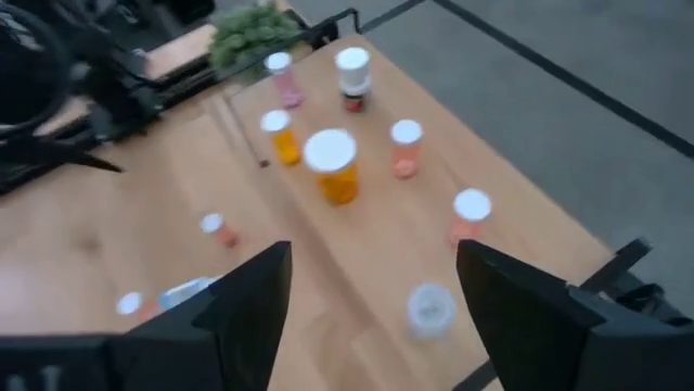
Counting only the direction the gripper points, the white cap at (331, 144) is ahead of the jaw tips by 20.4 cm.
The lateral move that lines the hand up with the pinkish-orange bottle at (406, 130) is 4.3 cm right.
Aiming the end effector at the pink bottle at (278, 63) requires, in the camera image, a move up.
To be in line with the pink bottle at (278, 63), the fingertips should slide 8.1 cm left.
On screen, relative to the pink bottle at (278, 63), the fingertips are lower.
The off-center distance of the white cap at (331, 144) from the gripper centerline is 2.2 cm left.
